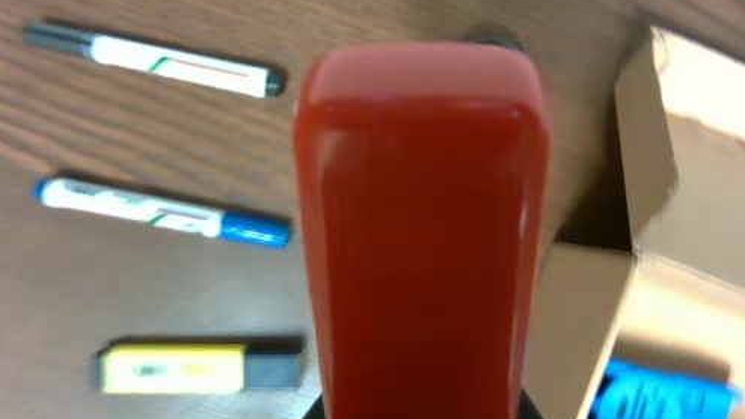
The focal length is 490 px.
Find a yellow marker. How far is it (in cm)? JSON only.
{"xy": [145, 368], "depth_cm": 27.4}
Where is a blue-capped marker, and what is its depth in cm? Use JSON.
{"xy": [159, 211], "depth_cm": 27.2}
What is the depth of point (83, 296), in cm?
28.2
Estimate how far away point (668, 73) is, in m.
0.29
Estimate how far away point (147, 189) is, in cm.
28.2
